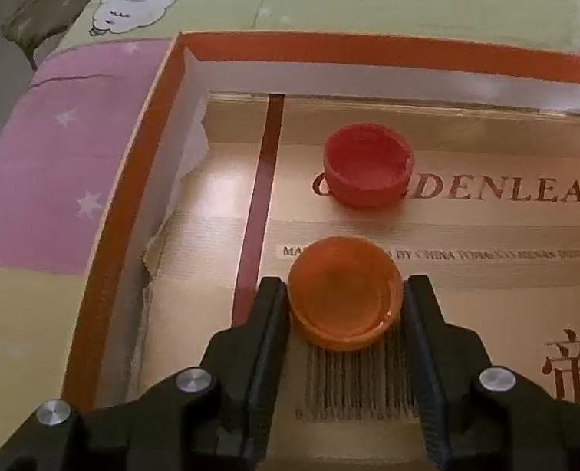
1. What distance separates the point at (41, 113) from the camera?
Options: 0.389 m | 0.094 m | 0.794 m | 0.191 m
0.191 m
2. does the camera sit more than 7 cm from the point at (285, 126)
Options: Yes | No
Yes
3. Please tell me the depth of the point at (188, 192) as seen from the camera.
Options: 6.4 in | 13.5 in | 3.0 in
6.4 in
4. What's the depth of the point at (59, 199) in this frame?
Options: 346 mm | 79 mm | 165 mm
165 mm
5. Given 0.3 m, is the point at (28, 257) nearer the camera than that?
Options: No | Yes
Yes
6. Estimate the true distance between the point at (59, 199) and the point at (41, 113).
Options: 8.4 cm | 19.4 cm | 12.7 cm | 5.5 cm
5.5 cm
